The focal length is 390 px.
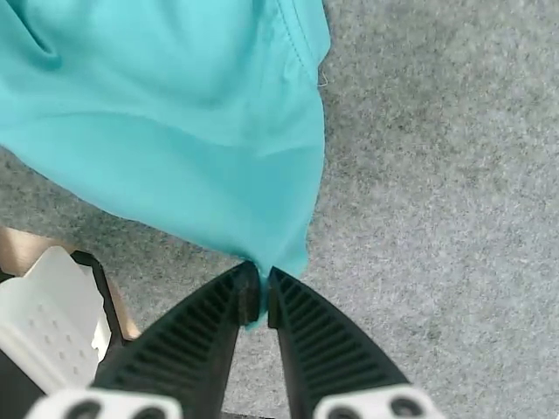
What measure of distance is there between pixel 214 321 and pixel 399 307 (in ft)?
0.757

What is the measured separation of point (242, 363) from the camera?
10.93 inches

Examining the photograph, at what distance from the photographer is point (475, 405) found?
14.27 inches

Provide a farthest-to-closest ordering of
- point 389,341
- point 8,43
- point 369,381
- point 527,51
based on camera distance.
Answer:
point 389,341 > point 527,51 > point 8,43 > point 369,381

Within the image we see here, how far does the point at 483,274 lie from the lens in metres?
0.316

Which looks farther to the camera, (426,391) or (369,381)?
(426,391)

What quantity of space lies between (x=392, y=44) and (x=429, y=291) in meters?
0.183

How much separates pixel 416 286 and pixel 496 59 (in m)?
0.168

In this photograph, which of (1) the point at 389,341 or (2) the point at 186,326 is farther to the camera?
(1) the point at 389,341

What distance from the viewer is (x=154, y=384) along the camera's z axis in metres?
0.081

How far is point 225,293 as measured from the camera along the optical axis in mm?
117

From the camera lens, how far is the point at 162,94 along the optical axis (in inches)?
7.24

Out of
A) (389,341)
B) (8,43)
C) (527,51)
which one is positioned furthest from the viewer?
(389,341)

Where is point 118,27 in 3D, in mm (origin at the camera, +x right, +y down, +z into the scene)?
(-75, -81, 176)

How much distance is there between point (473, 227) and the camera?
0.299 metres

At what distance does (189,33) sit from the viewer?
0.181 metres

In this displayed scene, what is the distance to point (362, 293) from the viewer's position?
0.290 metres

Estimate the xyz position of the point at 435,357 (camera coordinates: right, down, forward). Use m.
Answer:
(0.123, 0.123, 0.330)

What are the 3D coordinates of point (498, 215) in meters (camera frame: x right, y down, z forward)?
(0.161, 0.004, 0.302)

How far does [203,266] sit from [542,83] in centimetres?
26.6

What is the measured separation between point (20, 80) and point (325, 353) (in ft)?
0.557

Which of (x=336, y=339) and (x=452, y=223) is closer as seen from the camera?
(x=336, y=339)

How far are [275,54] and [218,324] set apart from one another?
0.463 ft
